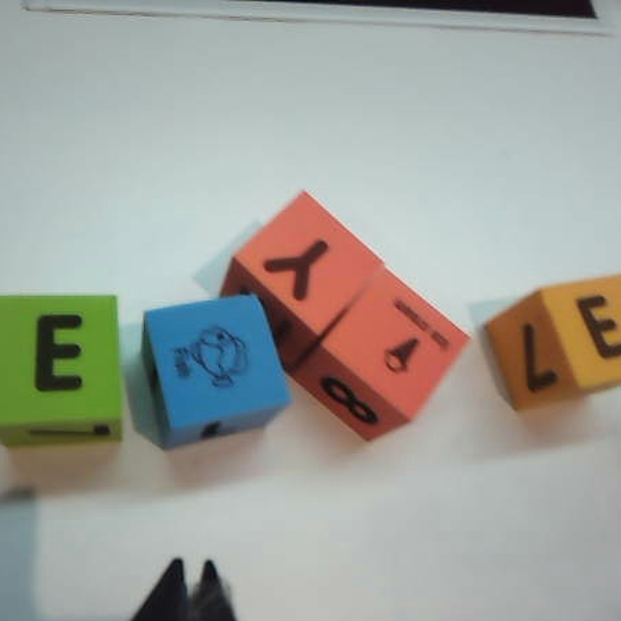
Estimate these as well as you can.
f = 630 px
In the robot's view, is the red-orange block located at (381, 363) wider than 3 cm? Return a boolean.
True

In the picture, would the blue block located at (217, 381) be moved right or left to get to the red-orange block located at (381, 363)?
Right.

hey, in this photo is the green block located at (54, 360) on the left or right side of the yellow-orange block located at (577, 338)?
Left.

